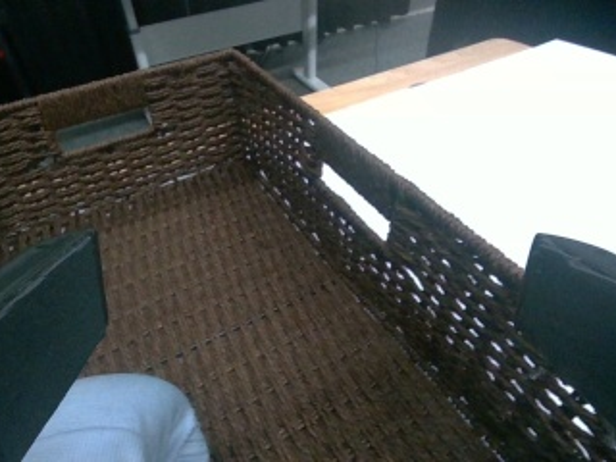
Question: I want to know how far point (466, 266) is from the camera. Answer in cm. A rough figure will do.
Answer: 21 centimeters

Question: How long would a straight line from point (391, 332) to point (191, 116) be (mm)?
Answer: 256 millimeters

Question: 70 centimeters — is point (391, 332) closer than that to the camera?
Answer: Yes

